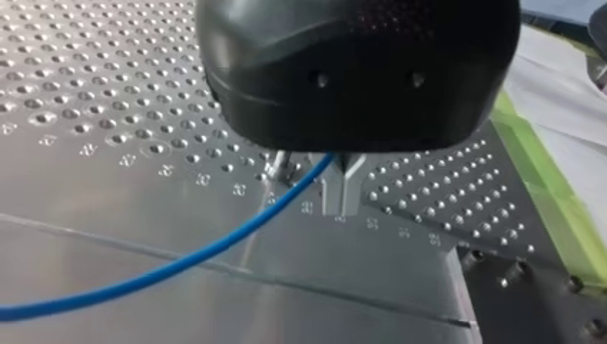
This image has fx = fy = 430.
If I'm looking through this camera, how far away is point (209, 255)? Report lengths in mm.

Approximately 197 millimetres

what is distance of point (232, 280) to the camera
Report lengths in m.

Approximately 0.195 metres

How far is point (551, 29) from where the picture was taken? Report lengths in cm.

Approximately 83.9 centimetres

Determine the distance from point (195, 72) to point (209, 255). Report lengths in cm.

Approximately 16.8 centimetres

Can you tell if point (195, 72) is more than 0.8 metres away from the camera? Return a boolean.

False

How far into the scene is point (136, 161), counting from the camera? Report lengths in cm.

Approximately 23.2 centimetres

